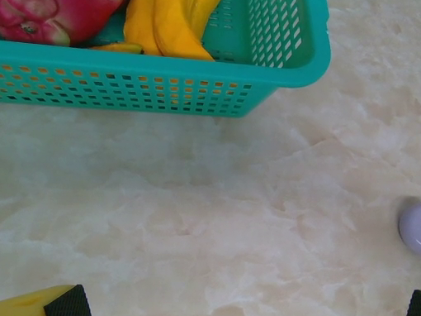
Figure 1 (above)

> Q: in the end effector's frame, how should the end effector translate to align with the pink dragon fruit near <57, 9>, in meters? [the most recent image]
left by 0.139 and up by 0.084
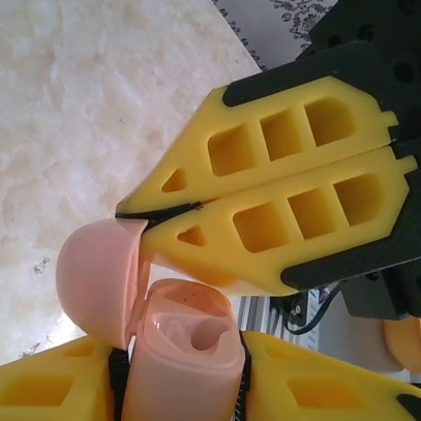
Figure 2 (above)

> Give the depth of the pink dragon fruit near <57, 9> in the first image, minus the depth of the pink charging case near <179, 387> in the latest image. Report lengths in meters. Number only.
0.160
